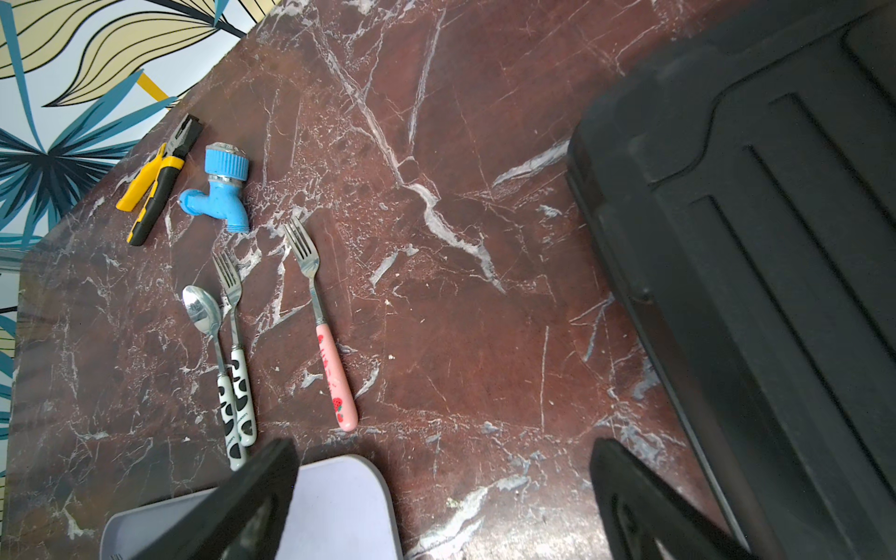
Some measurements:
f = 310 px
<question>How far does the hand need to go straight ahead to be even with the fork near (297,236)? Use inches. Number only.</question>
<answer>8.7</answer>
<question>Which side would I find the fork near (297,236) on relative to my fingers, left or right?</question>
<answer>left</answer>
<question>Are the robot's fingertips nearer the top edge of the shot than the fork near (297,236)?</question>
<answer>no</answer>
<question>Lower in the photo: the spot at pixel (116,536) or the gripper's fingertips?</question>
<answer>the spot at pixel (116,536)</answer>
